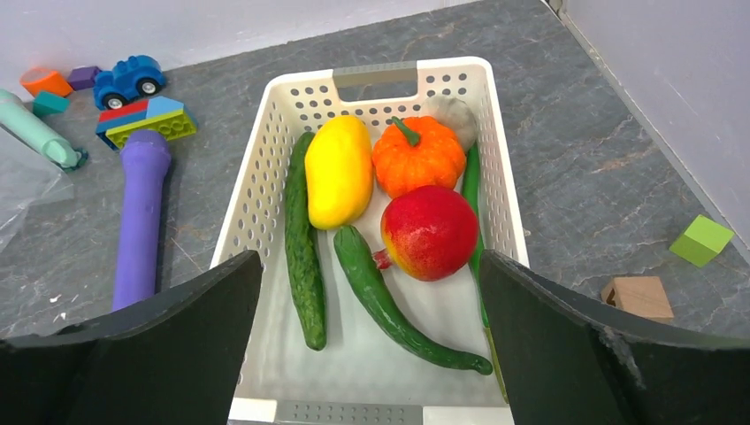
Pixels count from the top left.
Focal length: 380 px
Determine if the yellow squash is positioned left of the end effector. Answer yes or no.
yes

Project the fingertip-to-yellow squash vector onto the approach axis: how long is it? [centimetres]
15.6

